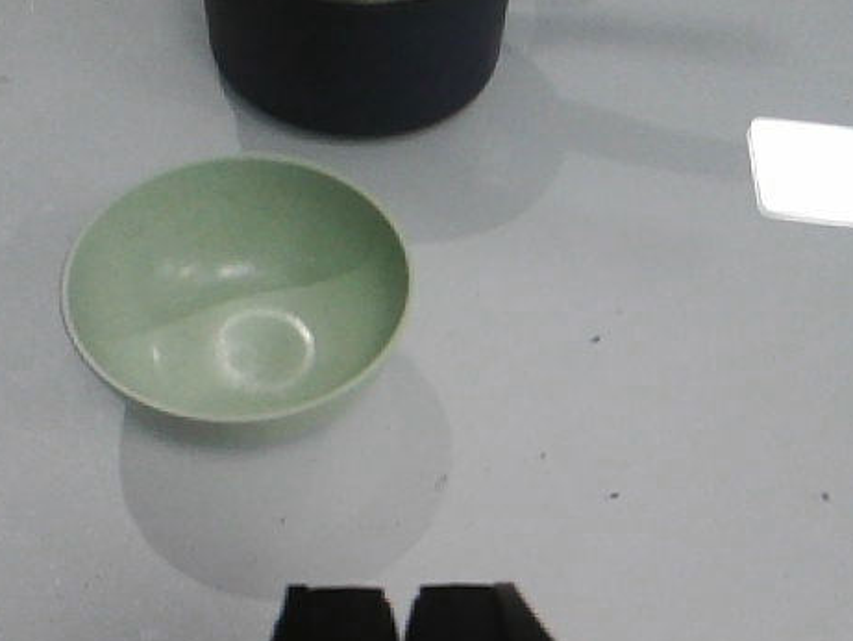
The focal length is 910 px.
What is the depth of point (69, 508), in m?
0.360
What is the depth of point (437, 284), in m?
0.432
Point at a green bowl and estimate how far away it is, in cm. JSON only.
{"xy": [235, 291], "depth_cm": 42.6}
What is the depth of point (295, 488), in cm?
37.1
